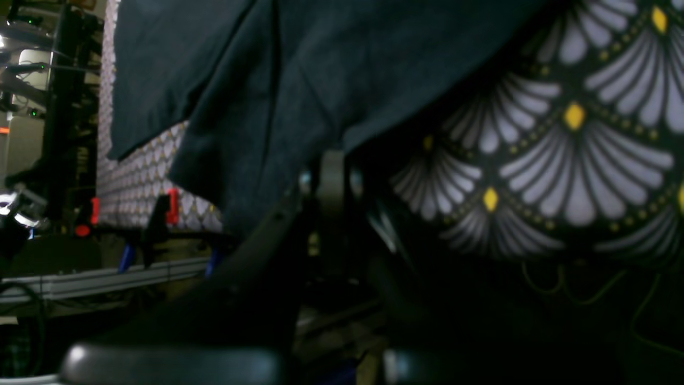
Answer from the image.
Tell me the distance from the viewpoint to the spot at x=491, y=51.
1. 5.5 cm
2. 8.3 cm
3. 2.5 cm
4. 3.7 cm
2. 8.3 cm
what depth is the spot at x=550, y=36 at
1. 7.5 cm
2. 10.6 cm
1. 7.5 cm
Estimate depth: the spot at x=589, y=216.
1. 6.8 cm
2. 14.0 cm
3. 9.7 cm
1. 6.8 cm
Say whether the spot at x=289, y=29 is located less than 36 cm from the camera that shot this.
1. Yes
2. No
1. Yes
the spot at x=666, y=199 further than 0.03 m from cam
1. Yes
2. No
1. Yes
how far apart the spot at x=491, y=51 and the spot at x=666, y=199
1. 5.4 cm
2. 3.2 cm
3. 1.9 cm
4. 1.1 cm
1. 5.4 cm
